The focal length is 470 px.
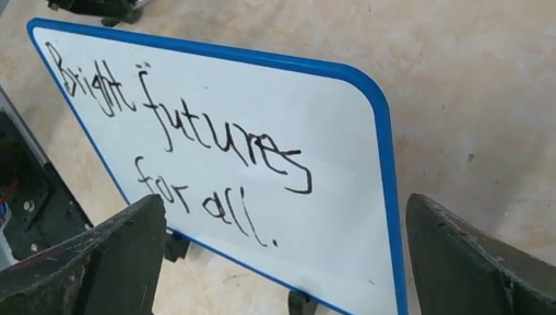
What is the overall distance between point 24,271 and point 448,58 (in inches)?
13.34

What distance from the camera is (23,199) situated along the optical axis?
0.623 meters

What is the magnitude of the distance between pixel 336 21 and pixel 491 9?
0.131m

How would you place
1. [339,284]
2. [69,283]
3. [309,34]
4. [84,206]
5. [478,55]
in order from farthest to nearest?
[84,206], [309,34], [478,55], [339,284], [69,283]

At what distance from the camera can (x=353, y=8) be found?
412mm

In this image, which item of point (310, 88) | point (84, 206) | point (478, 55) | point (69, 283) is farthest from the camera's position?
point (84, 206)

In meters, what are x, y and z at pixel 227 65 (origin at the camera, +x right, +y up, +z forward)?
(-0.026, 0.047, 0.243)

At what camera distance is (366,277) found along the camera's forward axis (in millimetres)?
291

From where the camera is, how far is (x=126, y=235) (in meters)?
0.111

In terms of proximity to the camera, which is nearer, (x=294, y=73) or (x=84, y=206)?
(x=294, y=73)

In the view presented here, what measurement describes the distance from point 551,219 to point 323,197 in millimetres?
161

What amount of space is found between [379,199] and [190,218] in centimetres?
21.1

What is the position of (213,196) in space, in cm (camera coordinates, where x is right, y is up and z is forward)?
(-4.7, -2.8, 35.1)

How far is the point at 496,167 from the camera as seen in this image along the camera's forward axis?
0.328m

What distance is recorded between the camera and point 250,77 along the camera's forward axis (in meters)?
0.238

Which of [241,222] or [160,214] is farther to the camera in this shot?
[241,222]

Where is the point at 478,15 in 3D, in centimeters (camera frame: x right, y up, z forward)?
(15.4, 10.8, 35.1)

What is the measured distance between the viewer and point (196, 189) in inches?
14.24

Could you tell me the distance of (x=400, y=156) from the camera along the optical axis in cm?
36.8

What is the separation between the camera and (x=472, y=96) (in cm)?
34.4

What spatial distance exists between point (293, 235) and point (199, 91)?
113mm

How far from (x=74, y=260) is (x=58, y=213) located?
1.801 ft

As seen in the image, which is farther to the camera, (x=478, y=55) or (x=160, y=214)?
(x=478, y=55)
